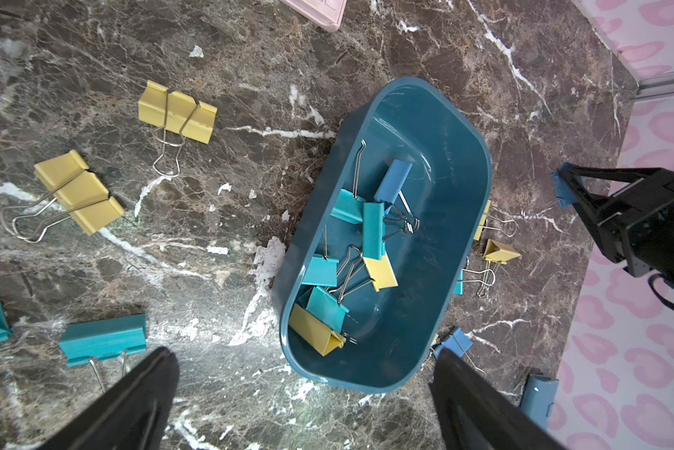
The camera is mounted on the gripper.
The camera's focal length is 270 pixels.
Sideways, where's the blue clip at <100, 339> compared to the fingertips?
left by 15cm

Measure the sideways offset of the yellow binder clip at <74, 185> from the jaws.
left by 15cm

How far in front of the tool tip does the yellow binder clip at <74, 185> sit along the gripper's pointing direction, ignoring sideways offset?
about 10cm

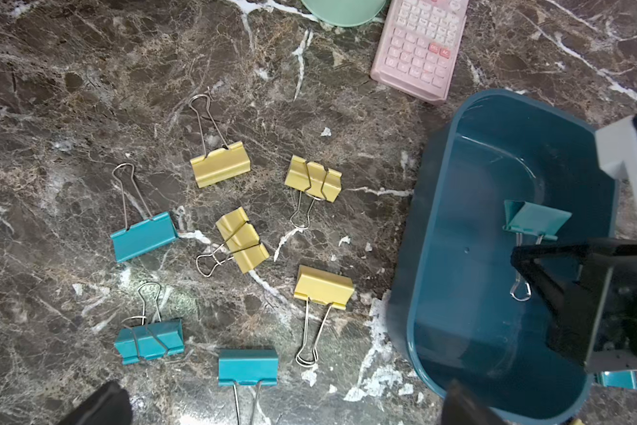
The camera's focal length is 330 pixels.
Sideways, where's the blue clip at <246, 366> compared to the fingertips?
left by 3cm

Measure the sideways offset of the yellow binder clip at <323, 287> from the jaws.
right by 4cm

How far in front of the tool tip does the teal clip at <152, 340> sit along the gripper's pointing direction, ignoring sideways offset?
about 13cm

